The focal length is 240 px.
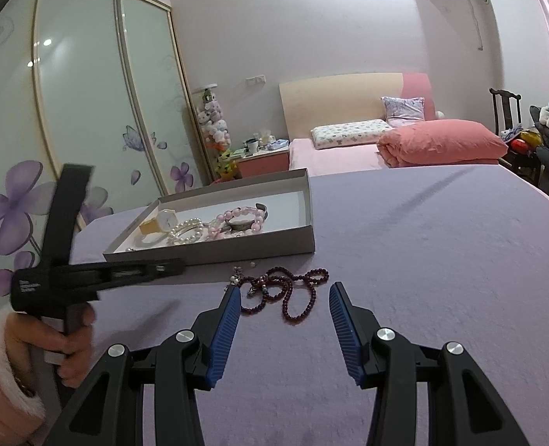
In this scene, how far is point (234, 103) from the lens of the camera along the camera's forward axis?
6.835ft

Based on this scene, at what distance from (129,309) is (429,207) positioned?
16.51 inches

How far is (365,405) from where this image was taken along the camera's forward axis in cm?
11.3

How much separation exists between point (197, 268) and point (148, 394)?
0.169 m

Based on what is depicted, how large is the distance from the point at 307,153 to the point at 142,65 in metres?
1.484

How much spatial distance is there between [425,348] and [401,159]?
120.6 centimetres

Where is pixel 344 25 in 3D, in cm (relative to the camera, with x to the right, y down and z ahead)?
(60.9, -182.6, 158.5)

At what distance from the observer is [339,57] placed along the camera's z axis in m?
1.762

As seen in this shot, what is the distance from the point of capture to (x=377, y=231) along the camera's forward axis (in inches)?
10.66

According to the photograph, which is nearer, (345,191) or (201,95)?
(345,191)

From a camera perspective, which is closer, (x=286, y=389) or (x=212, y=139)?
(x=286, y=389)

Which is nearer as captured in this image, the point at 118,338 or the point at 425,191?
the point at 118,338

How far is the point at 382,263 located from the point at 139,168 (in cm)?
160.1

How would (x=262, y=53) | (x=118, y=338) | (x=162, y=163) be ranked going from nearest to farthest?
(x=118, y=338), (x=162, y=163), (x=262, y=53)

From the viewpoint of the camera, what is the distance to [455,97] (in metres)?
1.700

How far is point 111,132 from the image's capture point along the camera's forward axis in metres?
1.130

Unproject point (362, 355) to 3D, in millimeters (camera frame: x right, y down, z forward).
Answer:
(29, 45, 69)

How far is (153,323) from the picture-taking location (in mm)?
217

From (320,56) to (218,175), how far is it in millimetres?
1534

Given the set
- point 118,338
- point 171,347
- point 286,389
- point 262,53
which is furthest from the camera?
point 262,53

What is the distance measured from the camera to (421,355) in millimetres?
64

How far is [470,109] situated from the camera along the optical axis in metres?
1.716

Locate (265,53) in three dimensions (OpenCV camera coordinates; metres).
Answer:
(-0.098, -1.557, 1.820)
